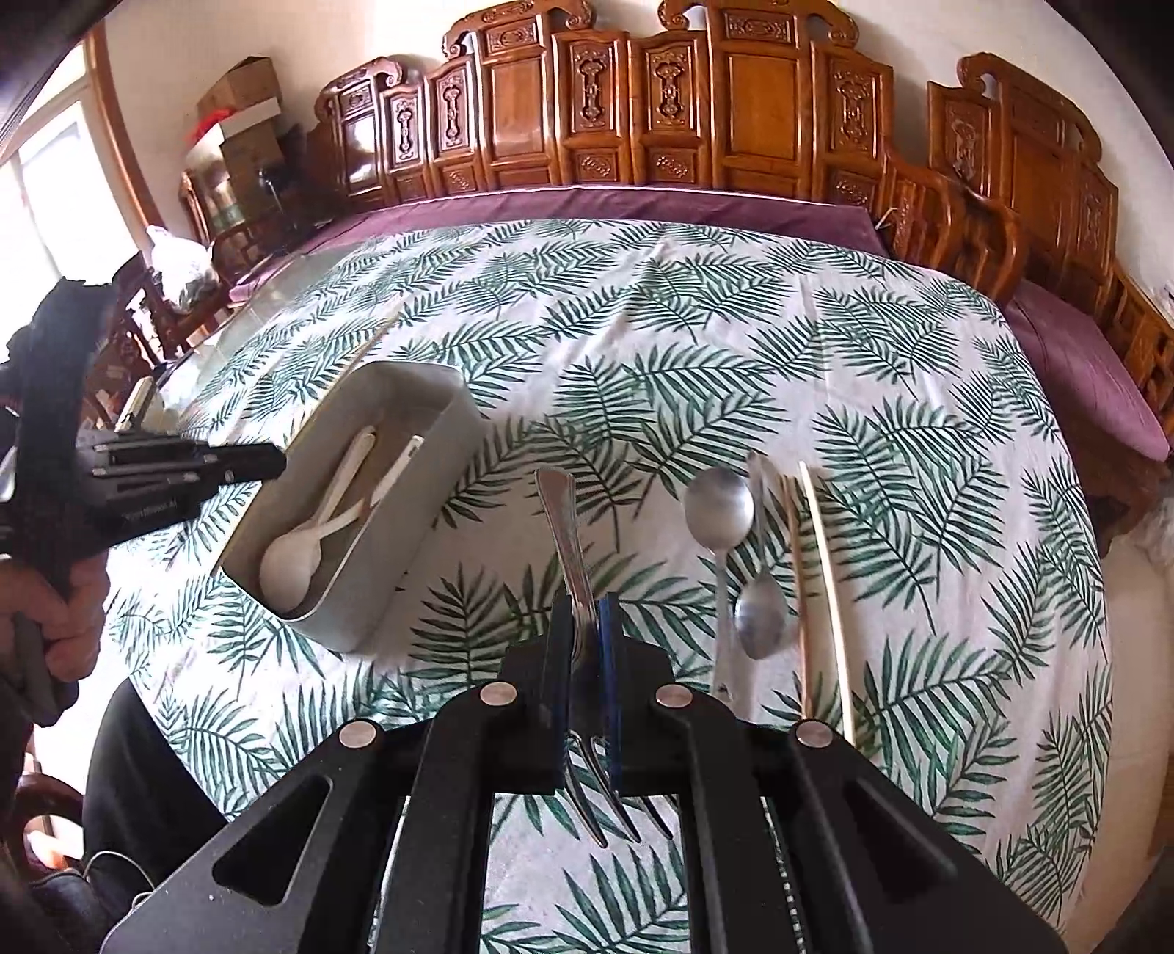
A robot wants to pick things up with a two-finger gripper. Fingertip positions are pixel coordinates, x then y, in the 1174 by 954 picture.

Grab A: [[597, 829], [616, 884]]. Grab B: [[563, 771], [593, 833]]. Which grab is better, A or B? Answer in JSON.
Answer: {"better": "B", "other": "misses"}

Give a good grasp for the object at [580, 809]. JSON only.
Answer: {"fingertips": [[550, 805], [608, 798]]}

